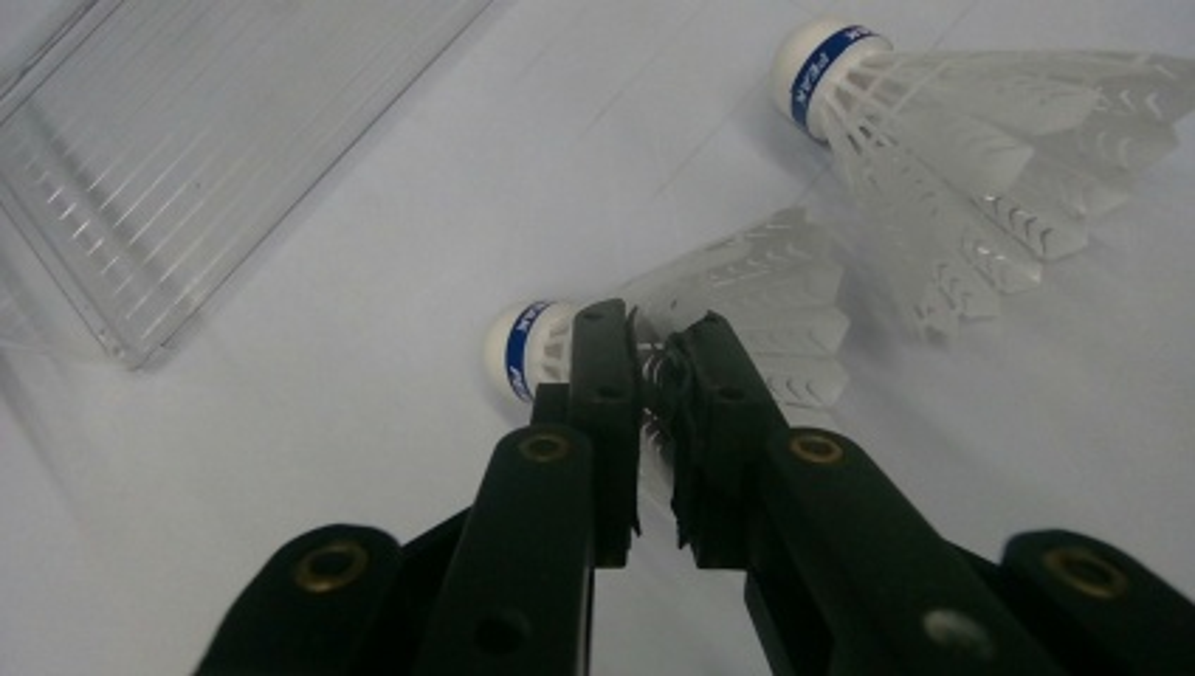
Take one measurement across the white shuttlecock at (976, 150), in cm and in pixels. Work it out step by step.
Actual size: about 6.0 cm
Endpoints: (958, 326), (986, 55)
Size in pixels = sqrt((986 - 958)^2 + (326 - 55)^2) = 272 px
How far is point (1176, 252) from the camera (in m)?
0.140
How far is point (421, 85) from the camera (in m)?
0.194
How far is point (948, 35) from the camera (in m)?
0.163
